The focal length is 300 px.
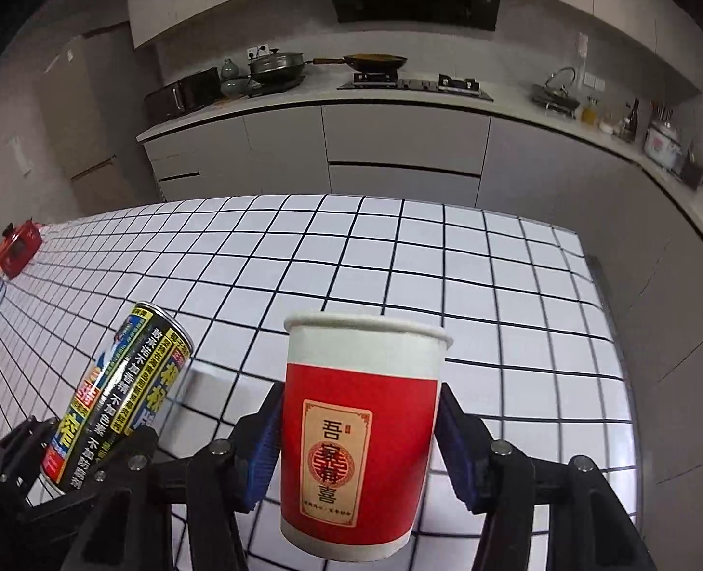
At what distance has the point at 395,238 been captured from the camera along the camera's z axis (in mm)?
268

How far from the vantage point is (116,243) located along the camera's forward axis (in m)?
0.34

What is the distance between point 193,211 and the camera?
35.0 cm

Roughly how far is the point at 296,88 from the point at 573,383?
173.7cm

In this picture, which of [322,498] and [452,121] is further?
[452,121]

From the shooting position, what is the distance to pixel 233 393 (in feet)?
0.58

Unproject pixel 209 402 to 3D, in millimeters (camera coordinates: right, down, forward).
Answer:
(-96, 76, 171)

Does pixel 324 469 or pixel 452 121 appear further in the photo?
pixel 452 121

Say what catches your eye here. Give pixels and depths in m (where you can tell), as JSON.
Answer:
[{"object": "red box", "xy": [19, 246]}, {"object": "can", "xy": [125, 400], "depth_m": 0.110}]

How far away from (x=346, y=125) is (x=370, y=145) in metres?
0.15

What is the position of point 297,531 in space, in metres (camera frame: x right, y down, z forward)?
(-0.019, 0.081, 0.072)

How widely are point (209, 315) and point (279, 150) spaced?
4.655ft

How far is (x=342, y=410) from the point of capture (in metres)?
0.07

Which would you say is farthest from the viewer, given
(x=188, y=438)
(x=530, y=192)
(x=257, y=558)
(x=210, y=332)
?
(x=530, y=192)

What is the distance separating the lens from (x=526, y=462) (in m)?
0.06

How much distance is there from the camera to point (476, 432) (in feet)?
0.24

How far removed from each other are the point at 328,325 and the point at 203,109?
1980 mm

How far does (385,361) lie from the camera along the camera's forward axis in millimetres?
78
